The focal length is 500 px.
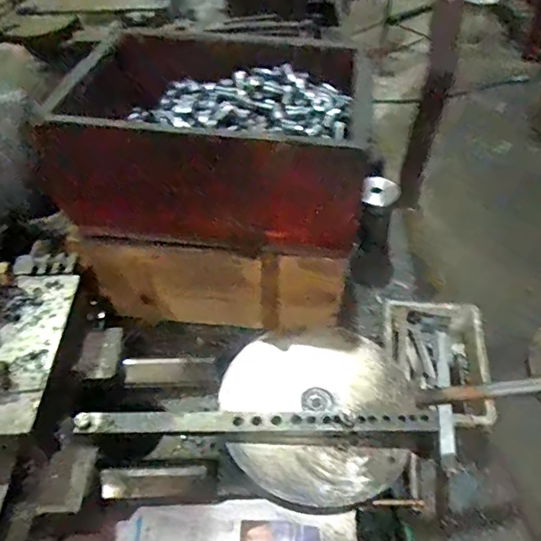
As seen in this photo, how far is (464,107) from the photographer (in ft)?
5.30

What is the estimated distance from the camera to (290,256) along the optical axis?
2.021 feet

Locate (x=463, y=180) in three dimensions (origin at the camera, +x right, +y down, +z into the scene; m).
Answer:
(0.613, -0.285, 1.580)

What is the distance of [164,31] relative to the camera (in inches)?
47.49

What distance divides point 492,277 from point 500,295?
0.219 feet

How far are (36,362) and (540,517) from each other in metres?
1.41

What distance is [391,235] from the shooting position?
2.738ft

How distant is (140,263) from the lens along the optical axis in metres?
0.67

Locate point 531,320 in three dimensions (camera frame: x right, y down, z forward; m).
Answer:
(0.845, 0.160, 1.612)

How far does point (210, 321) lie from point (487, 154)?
1.24 meters

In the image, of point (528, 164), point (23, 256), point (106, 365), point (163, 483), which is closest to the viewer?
point (163, 483)

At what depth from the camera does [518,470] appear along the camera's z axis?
1399mm

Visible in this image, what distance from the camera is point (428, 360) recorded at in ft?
2.12

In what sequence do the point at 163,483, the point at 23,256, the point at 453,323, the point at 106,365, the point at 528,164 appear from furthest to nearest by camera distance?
the point at 528,164, the point at 453,323, the point at 23,256, the point at 106,365, the point at 163,483

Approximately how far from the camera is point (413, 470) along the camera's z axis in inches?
22.62

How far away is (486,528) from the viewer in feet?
1.77

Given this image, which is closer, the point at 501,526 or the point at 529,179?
the point at 501,526

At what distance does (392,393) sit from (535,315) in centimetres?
134.0

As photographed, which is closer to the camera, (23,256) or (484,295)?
(23,256)

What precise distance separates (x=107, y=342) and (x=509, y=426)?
1.28 m

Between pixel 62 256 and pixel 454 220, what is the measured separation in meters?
1.34

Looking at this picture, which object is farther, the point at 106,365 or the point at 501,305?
the point at 501,305

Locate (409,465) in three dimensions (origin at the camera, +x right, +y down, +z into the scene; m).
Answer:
(0.161, 0.225, 0.577)
